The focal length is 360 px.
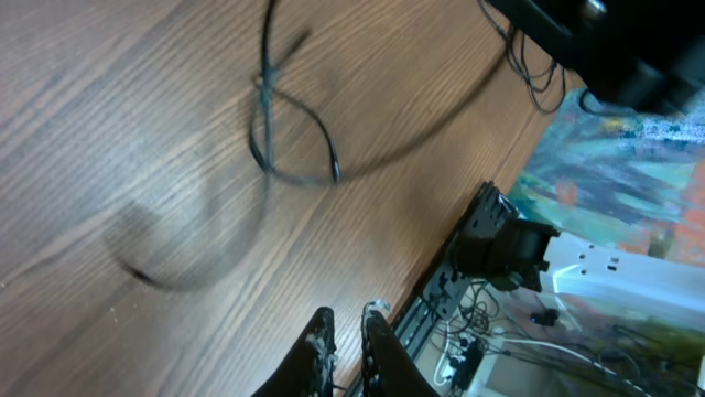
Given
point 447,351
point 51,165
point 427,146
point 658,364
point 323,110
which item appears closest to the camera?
point 51,165

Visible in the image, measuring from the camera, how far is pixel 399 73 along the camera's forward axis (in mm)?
570

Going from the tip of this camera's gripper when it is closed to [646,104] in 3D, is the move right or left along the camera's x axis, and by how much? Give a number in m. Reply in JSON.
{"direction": "right", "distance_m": 0.120}

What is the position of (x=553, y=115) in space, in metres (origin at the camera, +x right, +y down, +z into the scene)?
(0.438, -0.184, 0.780)

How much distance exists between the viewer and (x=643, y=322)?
4.302 ft

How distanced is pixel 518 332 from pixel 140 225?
1.739 m

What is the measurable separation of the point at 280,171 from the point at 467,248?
0.293 metres

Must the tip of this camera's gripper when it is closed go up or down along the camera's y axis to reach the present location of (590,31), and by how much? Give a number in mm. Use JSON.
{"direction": "up", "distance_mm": 101}

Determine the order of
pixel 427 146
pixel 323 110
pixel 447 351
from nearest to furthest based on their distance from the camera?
pixel 323 110 < pixel 427 146 < pixel 447 351

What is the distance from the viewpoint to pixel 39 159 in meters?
0.338

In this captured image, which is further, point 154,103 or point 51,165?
point 154,103

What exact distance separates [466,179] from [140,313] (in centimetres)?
51.4

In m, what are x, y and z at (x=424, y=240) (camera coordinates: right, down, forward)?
(0.112, 0.066, 0.566)

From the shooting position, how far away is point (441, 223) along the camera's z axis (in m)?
0.587

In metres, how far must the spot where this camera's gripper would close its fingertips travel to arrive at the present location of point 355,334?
0.423

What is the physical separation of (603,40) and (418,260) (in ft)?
1.454

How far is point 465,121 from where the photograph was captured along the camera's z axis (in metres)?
0.637

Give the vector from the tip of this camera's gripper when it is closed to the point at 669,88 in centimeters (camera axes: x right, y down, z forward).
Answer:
(12.3, -7.6, 4.2)

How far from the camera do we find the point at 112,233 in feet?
1.187

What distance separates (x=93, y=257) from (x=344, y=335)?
1.000 feet

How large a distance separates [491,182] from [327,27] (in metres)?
0.374

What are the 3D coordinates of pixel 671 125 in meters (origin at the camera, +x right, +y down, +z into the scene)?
(0.707, -0.164, 0.788)

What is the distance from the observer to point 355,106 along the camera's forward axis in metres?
0.523

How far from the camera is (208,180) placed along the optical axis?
41.3cm

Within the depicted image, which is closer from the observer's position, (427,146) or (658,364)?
(427,146)

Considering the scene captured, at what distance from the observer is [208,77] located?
42.4 centimetres

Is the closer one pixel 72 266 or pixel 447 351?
pixel 72 266
